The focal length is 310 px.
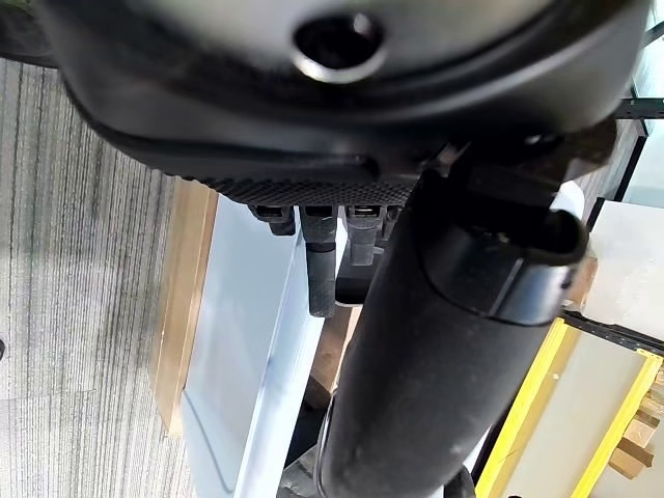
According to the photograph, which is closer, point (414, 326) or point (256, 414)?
point (414, 326)

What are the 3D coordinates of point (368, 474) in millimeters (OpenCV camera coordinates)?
(6, 54, 80)

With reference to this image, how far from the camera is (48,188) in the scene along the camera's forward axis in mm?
437

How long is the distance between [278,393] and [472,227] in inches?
8.36

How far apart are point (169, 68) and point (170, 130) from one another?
0.01 meters

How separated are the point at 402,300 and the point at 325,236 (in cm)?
8.5

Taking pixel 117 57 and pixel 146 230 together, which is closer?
pixel 117 57

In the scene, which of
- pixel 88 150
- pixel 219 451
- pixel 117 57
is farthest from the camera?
pixel 88 150

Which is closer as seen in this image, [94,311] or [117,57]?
[117,57]

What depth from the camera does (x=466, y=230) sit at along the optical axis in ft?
0.19

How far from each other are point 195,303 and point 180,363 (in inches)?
4.00

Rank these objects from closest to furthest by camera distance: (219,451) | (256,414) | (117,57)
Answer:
1. (117,57)
2. (256,414)
3. (219,451)

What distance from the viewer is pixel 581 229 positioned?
0.06 m

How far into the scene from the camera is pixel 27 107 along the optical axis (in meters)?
0.40

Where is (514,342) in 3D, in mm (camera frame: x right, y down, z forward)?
(32, 16, 61)

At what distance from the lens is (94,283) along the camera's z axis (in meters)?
0.51

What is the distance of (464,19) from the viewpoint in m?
0.04

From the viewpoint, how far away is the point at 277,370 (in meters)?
0.23

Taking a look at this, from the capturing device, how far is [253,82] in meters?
0.05

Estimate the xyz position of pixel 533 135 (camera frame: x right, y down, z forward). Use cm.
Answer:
(3.2, -2.2, 5.4)

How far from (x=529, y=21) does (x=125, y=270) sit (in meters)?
0.63

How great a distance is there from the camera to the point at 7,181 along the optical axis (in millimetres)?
410

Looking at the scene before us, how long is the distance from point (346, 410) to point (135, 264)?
0.58 meters
